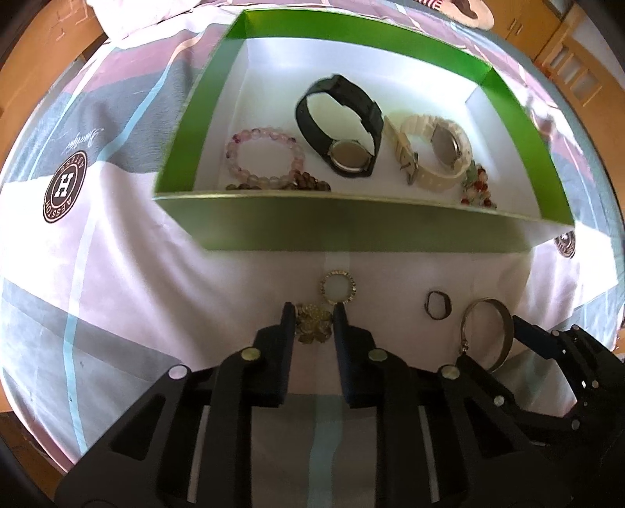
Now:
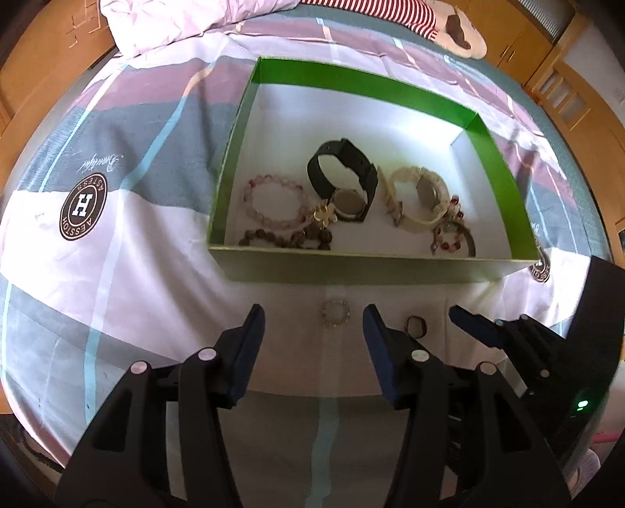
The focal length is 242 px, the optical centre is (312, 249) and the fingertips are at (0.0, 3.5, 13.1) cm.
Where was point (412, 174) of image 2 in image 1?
[425, 124]
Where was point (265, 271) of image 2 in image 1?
[245, 230]
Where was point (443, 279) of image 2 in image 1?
[467, 246]
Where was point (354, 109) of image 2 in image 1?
[355, 61]
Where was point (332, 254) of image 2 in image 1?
[326, 197]
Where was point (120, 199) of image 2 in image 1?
[96, 171]
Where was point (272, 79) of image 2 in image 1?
[259, 32]
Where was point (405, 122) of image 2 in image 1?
[413, 75]
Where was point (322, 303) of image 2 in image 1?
[320, 275]
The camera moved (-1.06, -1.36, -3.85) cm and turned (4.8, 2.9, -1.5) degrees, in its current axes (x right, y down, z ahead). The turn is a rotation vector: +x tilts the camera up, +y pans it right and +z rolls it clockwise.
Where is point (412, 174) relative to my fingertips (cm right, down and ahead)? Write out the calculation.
Match in image 1: (425, 124)
Lens distortion: too large to triangulate
Estimated depth ≈ 22.2 cm
Right of the camera ≈ 10.1 cm
Down from the camera ≈ -7.6 cm
From the fingertips = (right, down, depth) - fingertips = (10.1, -7.6, 22.2) - (0.0, 3.5, 13.1) = (10.1, -11.1, 9.1) cm
Between the fingers? no
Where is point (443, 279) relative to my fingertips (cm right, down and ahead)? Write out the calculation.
Match in image 1: (467, 246)
Lens distortion: too large to triangulate
Estimated depth ≈ 18.6 cm
Right of the camera ≈ 11.3 cm
Down from the camera ≈ 2.6 cm
From the fingertips = (right, down, depth) - fingertips = (11.3, 2.6, 18.6) - (0.0, 3.5, 13.1) = (11.3, -0.9, 5.5) cm
Between the fingers? no
